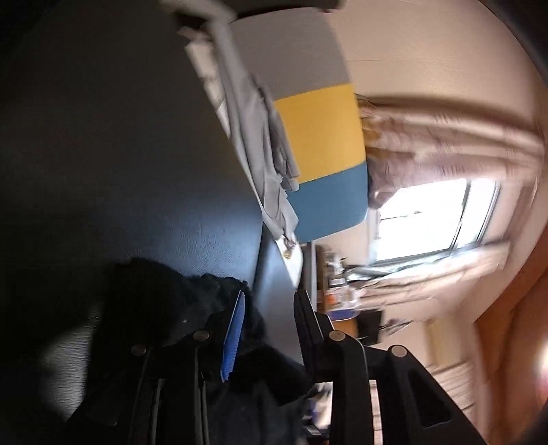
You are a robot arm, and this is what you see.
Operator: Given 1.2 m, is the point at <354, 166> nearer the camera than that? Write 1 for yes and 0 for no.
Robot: 1
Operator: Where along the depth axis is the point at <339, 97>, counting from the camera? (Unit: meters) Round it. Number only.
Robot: 0.66
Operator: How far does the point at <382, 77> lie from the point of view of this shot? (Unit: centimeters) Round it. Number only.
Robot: 71
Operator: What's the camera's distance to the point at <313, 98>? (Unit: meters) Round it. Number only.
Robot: 0.66
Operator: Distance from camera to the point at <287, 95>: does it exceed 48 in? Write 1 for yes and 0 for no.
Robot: 0
